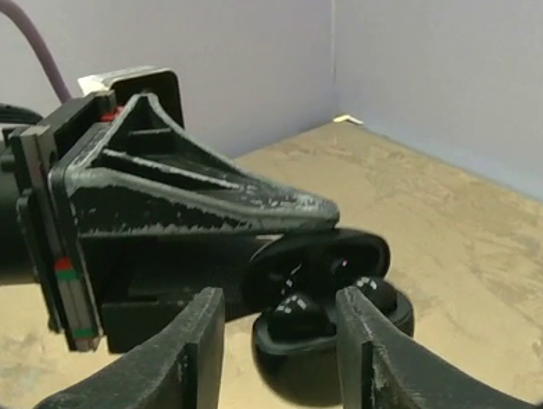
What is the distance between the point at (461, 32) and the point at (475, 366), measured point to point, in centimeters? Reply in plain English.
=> Between the point at (461, 32) and the point at (475, 366), the distance is 42.9 centimeters.
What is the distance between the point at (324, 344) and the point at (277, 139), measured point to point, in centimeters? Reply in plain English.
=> Between the point at (324, 344) and the point at (277, 139), the distance is 74.3 centimeters.
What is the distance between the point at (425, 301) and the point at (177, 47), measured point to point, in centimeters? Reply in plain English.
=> Between the point at (425, 301) and the point at (177, 47), the distance is 45.4 centimeters.
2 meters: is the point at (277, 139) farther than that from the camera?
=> No.
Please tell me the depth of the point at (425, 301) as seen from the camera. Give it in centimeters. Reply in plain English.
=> Relative to the camera, the point at (425, 301) sits at a depth of 49.5 centimeters.
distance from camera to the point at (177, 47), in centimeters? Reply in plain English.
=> The range from the camera to the point at (177, 47) is 72.3 centimeters.
